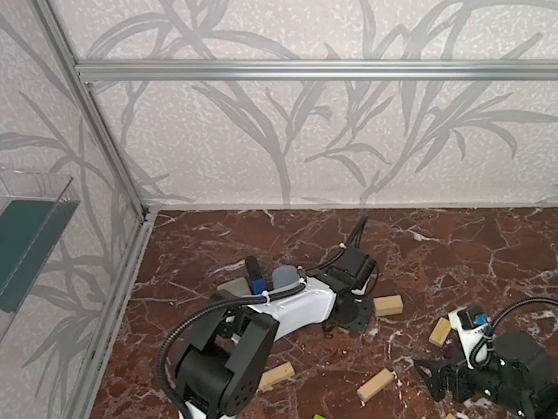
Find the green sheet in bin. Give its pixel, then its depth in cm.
(6, 262), 65.1 cm
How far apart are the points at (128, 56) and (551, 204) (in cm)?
108.5
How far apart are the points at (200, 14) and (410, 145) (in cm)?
53.5
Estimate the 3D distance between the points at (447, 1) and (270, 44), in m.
0.350
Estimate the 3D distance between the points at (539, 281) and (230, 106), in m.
0.809
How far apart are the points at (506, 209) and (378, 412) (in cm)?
65.5
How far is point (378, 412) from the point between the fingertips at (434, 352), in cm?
16.9
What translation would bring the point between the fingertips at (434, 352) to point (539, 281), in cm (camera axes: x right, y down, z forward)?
29.2, -10.8, 26.2
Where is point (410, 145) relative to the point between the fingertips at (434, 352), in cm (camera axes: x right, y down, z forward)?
0.1, -43.4, 31.0
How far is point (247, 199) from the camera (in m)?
1.272
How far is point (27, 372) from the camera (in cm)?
85.5
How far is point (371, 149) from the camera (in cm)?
115.2
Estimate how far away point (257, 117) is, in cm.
107.8
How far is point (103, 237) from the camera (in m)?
1.120
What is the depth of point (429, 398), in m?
0.913
